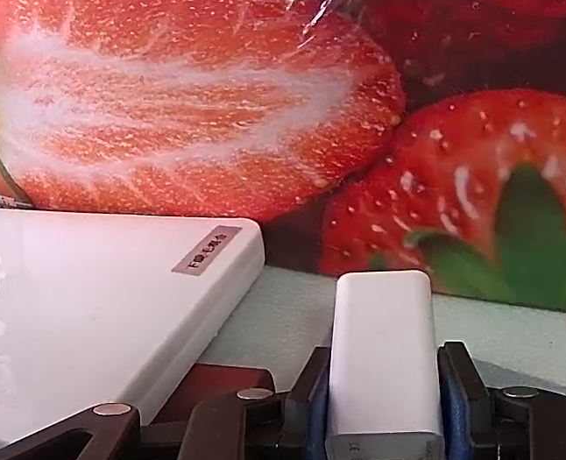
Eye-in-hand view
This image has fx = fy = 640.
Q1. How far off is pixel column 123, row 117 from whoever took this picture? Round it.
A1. 19 centimeters

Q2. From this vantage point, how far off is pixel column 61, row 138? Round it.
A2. 21 centimeters

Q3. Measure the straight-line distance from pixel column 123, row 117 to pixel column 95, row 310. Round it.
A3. 7 centimeters

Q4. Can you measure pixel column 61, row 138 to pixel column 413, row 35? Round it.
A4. 12 centimeters

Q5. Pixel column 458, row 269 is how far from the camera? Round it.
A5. 18 centimeters

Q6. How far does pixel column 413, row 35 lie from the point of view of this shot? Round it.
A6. 14 centimeters

